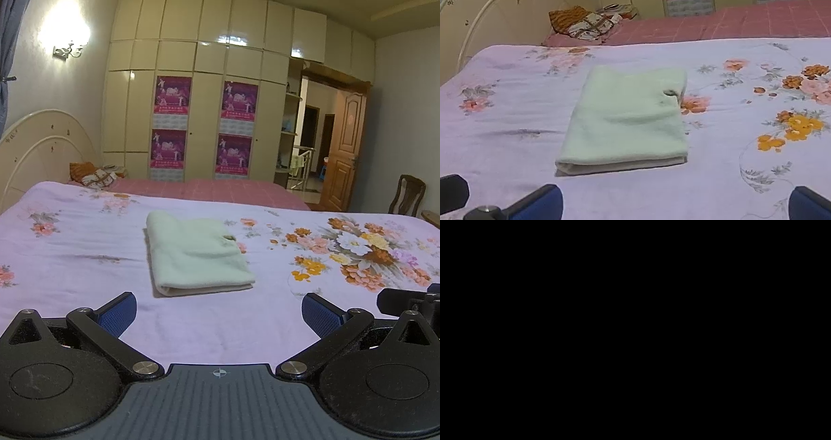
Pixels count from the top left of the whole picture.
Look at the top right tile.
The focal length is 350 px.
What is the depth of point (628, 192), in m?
0.428
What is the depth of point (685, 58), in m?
0.801
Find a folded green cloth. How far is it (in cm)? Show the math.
Position in the image: (625, 126)
Edges: (569, 121), (681, 118)
Apparent size = sqrt((681 - 569)^2 + (121 - 118)^2) = 112 px
Actual size ≈ 17.9 cm
Distance = focal length * actual size / apparent size = 350 * 17.9 / 112 = 55.9 cm
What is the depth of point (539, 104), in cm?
68.8
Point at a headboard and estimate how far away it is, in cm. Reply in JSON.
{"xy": [499, 13], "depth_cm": 163.0}
